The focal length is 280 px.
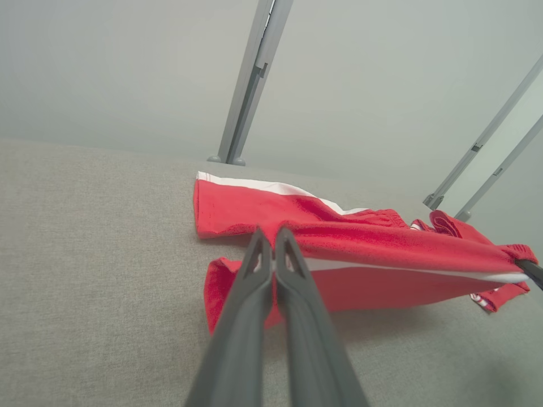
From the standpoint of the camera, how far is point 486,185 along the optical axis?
1080mm

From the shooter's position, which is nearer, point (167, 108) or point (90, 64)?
point (90, 64)

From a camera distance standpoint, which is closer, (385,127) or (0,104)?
(0,104)

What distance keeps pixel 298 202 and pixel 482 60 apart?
0.894 metres

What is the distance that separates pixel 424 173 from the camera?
3.655 feet

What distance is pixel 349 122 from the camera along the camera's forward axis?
2.721 ft

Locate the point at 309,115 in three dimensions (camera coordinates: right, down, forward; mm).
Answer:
(104, -244, 769)

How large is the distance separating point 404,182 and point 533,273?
0.907 metres

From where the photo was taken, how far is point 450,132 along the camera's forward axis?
100.9cm

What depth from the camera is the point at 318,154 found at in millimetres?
870

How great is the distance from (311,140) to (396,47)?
0.331 metres

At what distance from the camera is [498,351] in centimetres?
34.3

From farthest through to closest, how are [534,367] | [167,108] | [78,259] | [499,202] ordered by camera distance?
[499,202], [167,108], [534,367], [78,259]

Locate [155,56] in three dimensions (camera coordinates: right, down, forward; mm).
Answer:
(-231, -292, 545)

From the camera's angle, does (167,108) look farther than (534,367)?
Yes

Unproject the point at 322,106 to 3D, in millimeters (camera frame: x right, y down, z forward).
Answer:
(141, -269, 765)

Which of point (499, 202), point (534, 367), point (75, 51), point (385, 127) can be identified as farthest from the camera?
point (499, 202)

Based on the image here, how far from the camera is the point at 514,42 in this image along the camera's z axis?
0.833 metres

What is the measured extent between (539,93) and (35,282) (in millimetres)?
1419

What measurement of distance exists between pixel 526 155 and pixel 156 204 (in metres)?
1.251

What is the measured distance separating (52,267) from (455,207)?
53.87 inches

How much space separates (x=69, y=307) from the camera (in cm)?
20.4

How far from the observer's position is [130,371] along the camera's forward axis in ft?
0.614
